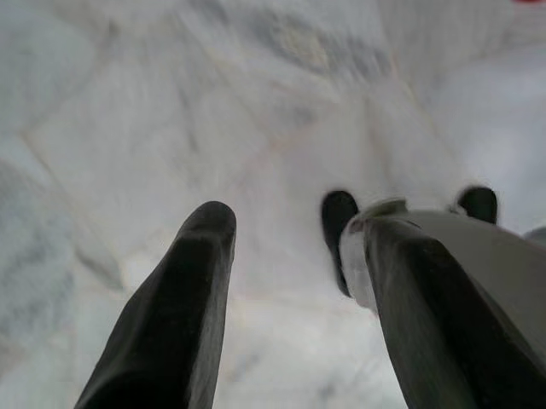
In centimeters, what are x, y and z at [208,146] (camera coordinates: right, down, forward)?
(-12.5, -10.5, 63.6)

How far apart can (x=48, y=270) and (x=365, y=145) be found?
651mm

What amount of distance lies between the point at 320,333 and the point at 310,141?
1.163 feet

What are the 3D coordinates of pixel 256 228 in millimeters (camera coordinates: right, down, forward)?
(-37, 45, 638)

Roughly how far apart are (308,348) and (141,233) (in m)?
0.381

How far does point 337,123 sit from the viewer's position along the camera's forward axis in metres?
0.618

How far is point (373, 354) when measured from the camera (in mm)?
644

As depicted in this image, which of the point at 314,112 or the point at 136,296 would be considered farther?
the point at 314,112

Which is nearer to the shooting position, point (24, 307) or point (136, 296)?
point (136, 296)

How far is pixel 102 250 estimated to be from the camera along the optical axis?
66.2cm

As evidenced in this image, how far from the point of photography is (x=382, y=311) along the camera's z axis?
90 millimetres

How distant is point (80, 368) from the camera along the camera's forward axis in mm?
683

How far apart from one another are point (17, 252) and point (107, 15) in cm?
48.6

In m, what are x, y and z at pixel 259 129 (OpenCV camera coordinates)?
(-0.030, -0.134, 0.627)

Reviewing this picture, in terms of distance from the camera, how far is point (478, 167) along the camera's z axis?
0.626m

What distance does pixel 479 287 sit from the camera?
66 mm

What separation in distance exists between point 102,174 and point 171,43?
10.78 inches

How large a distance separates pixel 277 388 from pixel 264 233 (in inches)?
11.70

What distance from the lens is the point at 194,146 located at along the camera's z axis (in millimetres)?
638

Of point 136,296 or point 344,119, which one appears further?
point 344,119

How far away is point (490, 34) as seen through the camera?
596 mm
